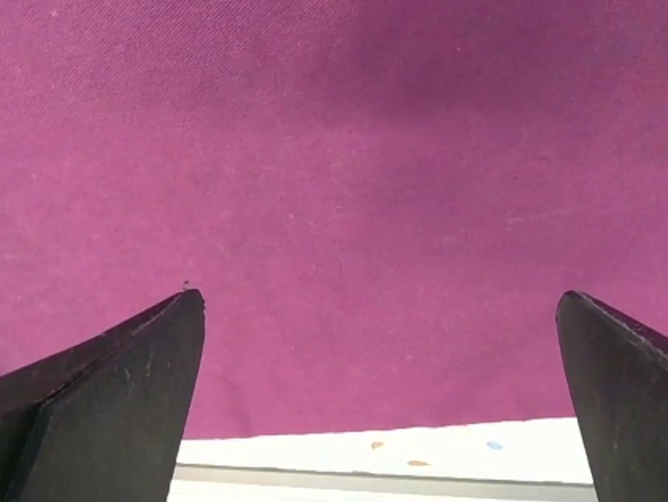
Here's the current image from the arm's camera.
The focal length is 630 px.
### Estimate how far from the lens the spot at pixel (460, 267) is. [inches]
8.3 in from the camera.

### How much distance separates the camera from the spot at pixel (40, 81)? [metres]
Looks like 0.186 m.

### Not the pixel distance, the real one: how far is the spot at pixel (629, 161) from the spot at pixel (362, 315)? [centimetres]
I'd say 10.9 cm.

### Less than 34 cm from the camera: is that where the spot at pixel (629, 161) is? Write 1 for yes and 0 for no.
1

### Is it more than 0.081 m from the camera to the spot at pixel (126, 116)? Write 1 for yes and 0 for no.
1

